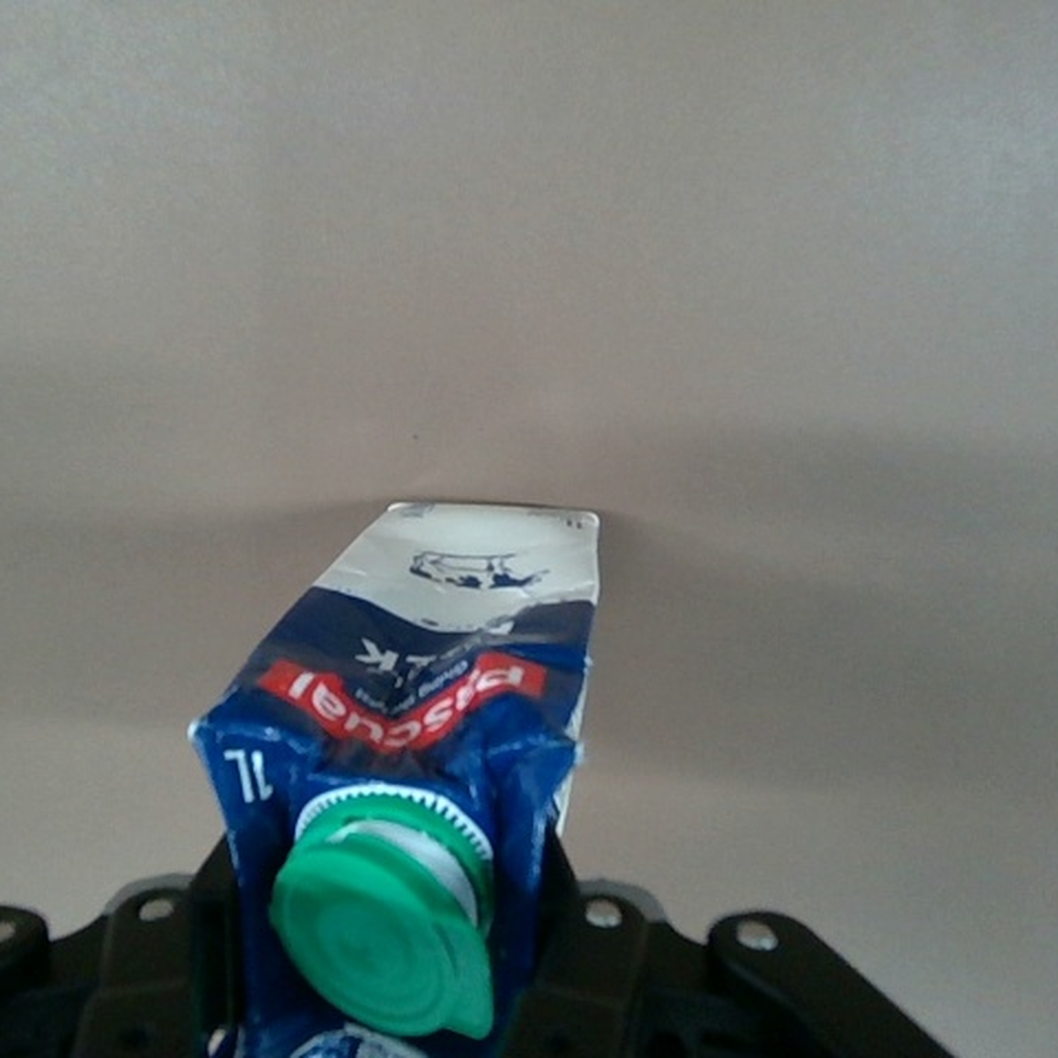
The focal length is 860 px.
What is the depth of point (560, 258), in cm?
28.8
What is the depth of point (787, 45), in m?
0.26
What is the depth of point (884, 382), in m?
0.30
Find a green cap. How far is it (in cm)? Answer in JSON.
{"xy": [382, 891], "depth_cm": 11.8}
